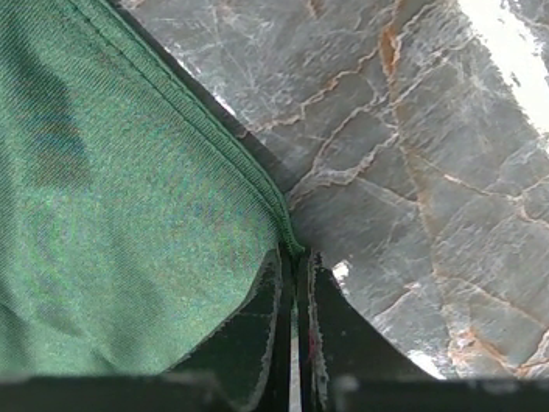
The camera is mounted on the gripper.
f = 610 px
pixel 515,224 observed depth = 5.5 inches.
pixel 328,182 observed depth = 5.5 inches.
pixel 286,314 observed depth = 4.1 inches.
